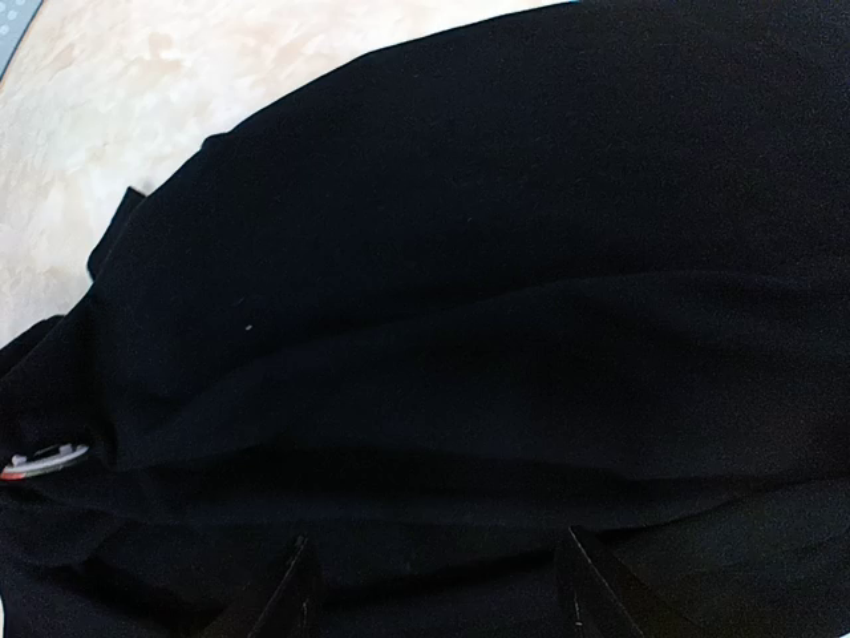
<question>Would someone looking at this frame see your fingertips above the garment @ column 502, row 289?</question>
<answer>no</answer>
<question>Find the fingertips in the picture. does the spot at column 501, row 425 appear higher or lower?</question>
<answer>higher</answer>
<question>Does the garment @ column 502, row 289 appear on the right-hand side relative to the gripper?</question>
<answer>yes</answer>
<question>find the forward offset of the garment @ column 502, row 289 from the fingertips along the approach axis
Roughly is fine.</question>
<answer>about 8 centimetres</answer>
